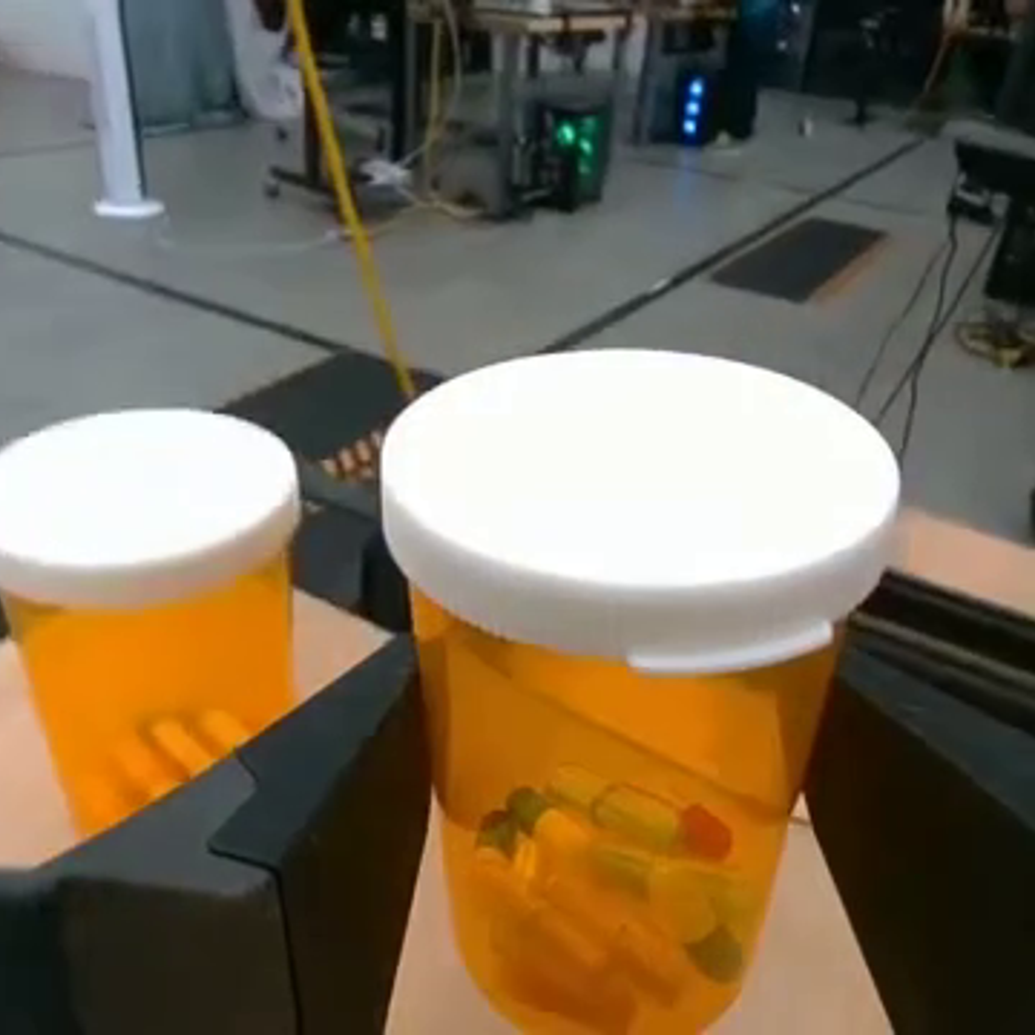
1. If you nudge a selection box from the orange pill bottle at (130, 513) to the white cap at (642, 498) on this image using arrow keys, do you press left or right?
right
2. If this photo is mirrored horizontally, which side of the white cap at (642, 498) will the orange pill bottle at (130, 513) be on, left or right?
right
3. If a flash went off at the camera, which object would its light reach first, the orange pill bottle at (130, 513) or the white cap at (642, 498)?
the white cap
